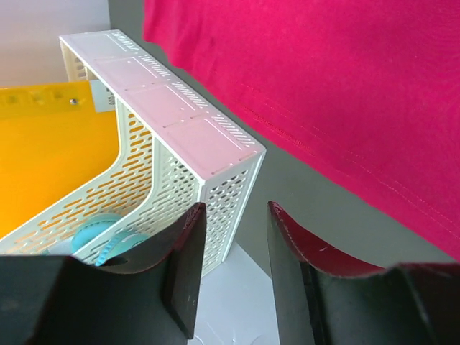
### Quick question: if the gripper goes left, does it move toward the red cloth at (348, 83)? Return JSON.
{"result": false}

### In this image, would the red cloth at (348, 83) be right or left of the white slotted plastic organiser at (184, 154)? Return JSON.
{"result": "right"}

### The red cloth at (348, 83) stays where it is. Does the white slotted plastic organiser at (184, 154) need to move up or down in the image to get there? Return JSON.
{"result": "up"}

